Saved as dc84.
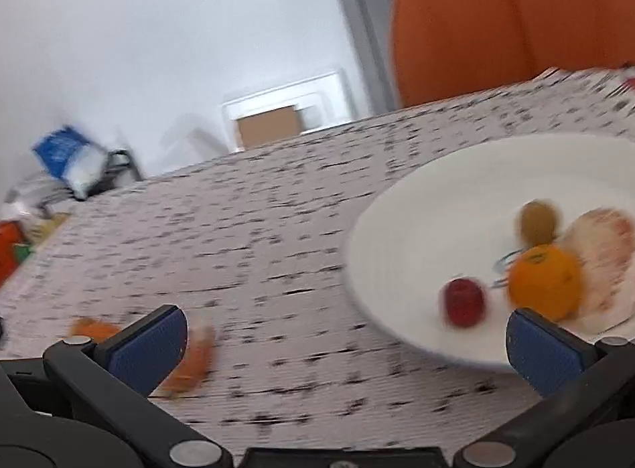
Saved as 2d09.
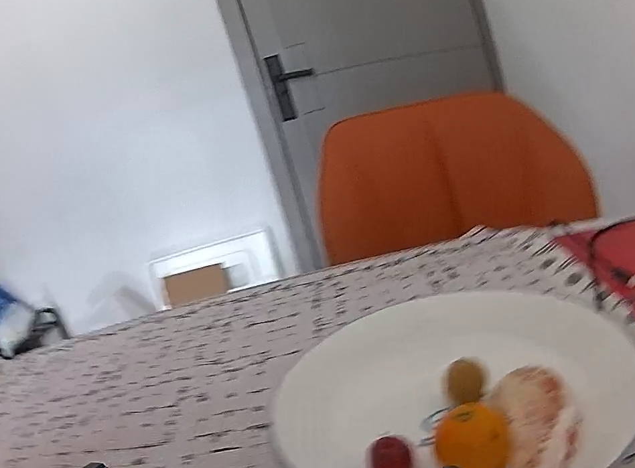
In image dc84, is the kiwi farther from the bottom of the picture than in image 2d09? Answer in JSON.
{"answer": "yes"}
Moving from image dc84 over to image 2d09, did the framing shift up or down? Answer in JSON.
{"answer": "up"}
